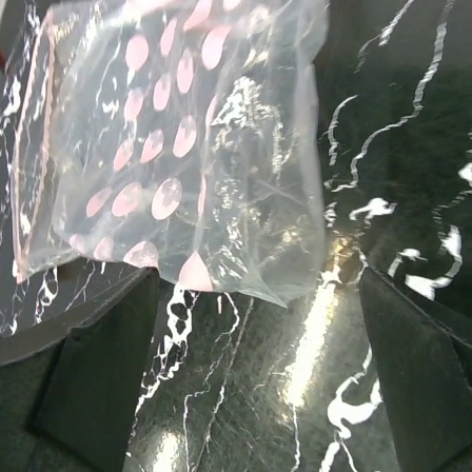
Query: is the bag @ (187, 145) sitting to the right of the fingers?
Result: no
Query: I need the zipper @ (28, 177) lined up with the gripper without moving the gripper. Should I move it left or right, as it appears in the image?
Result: right
